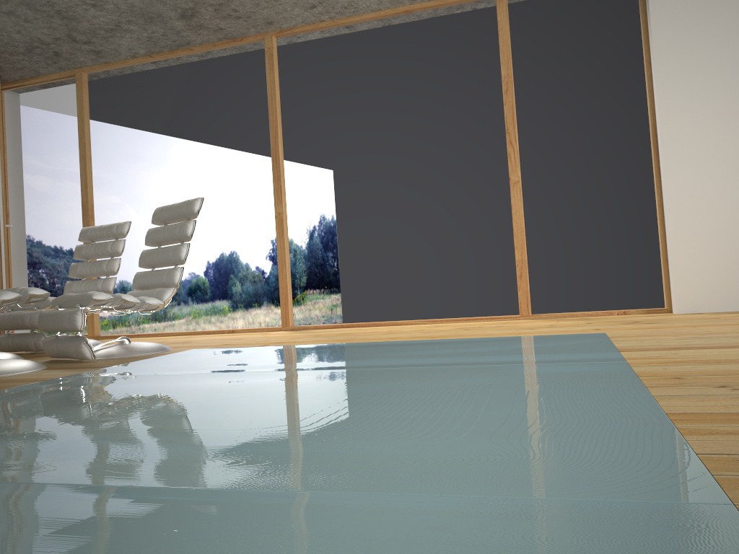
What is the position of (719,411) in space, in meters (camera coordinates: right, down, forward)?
(0.77, 0.34, 1.41)

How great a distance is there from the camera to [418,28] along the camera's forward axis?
4918 millimetres

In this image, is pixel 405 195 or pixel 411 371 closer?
pixel 411 371

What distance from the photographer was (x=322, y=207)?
5111 mm

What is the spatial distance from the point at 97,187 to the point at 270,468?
5.17 m

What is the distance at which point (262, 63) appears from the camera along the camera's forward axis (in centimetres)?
529

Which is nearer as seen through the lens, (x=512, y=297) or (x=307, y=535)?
(x=307, y=535)

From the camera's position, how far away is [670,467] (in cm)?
104

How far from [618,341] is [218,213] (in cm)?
354

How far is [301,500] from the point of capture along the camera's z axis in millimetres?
999

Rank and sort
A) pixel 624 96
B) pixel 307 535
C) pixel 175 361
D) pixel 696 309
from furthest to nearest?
pixel 624 96 → pixel 696 309 → pixel 175 361 → pixel 307 535

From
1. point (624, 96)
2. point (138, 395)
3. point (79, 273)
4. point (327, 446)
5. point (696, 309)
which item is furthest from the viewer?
point (79, 273)

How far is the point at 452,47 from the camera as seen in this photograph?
4.84 meters

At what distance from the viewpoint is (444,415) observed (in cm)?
155

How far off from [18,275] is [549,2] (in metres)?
5.33

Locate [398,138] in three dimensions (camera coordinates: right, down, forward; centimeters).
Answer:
(23, -92, 494)

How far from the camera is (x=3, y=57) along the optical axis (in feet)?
17.7

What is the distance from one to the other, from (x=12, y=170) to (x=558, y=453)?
642 cm

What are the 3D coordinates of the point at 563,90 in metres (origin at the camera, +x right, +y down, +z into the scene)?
(1.39, -1.20, 4.60)

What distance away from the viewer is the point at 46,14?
4669mm

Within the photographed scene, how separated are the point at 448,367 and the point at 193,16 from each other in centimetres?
372

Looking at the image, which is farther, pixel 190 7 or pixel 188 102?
pixel 188 102

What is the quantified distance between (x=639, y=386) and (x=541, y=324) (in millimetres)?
2335
